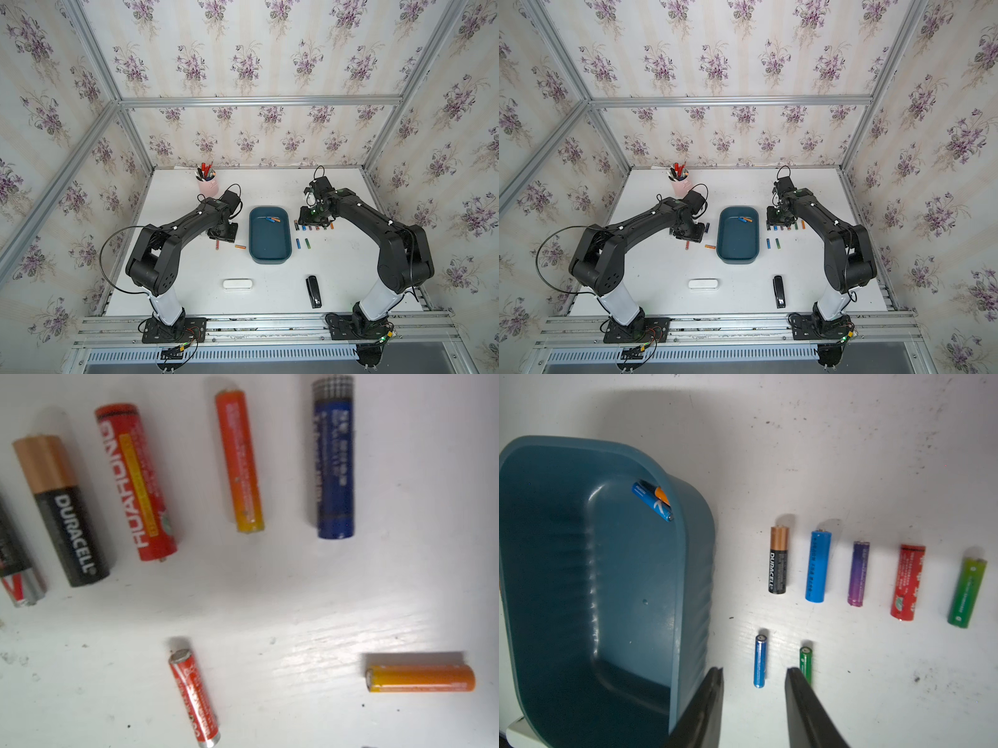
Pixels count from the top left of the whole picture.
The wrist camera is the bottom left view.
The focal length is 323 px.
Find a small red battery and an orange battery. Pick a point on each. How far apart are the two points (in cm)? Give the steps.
Small red battery: at (194, 698), depth ≈ 13.5 cm
Orange battery: at (418, 678), depth ≈ 13.3 cm
Gap across the image ≈ 9.3 cm
Depth gap = 13.5 − 13.3 = 0.2 cm
Distance = √(gap across the image² + depth gap²) = √(9.3² + 0.2²) = 9.3 cm
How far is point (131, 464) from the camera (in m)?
0.103
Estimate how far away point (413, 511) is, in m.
0.120
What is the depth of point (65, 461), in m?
0.109
